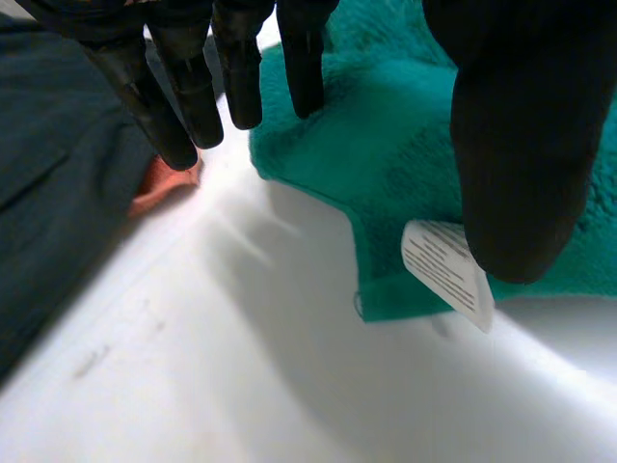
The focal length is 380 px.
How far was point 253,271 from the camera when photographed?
21.0 cm

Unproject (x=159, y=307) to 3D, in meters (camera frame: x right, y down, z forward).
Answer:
(-0.086, 0.042, 0.217)

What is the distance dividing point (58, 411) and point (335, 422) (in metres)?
0.146

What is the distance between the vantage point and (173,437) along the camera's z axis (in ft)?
0.566

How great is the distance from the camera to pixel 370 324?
0.173 m

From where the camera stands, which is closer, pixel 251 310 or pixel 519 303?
pixel 519 303

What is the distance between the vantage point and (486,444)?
132 mm

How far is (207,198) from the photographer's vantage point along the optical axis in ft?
0.827

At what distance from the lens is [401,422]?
147mm

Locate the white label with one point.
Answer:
[445, 273]

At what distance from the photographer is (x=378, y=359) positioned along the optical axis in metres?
0.163

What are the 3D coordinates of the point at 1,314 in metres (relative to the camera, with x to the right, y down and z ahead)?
(-0.183, 0.048, 0.223)

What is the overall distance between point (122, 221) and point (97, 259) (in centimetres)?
3.1

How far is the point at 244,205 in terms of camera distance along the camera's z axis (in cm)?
23.9

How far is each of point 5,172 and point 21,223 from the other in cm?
3.4

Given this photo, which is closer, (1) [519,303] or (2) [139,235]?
(1) [519,303]

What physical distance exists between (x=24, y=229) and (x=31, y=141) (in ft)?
0.202

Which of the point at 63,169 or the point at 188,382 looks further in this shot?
the point at 63,169
